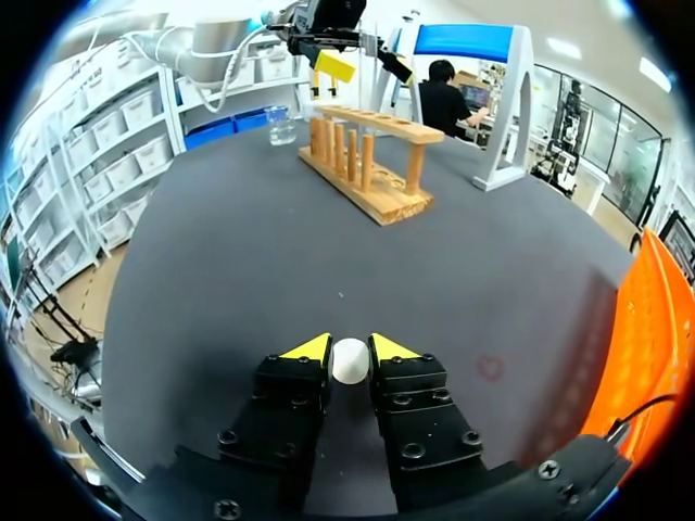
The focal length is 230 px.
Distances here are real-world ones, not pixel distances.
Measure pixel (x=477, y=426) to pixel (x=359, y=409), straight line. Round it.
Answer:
7 centimeters
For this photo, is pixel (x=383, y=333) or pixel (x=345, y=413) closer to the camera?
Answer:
pixel (x=345, y=413)
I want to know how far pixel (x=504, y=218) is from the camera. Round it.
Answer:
22 centimeters
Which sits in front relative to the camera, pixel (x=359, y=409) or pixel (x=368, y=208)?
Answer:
pixel (x=359, y=409)
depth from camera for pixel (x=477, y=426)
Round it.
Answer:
8 centimeters
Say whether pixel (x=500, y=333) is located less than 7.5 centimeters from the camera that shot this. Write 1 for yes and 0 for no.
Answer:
0
